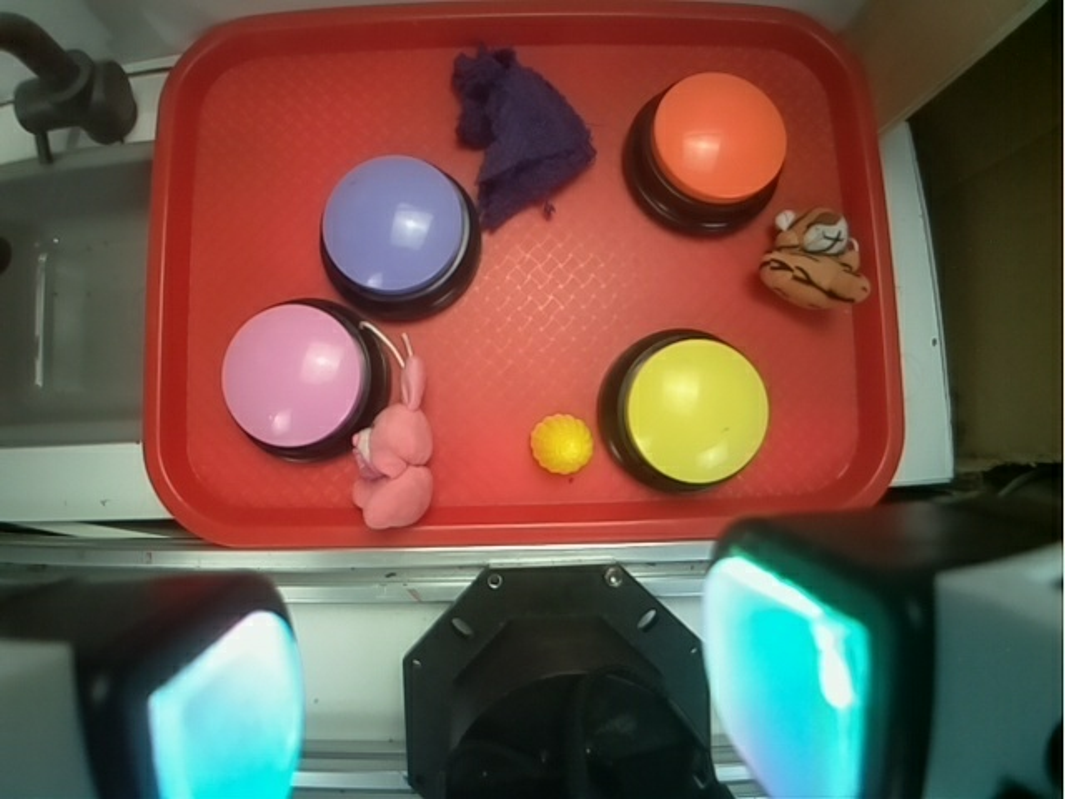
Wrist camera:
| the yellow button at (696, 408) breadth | 7 cm |
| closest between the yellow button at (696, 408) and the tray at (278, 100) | The yellow button |
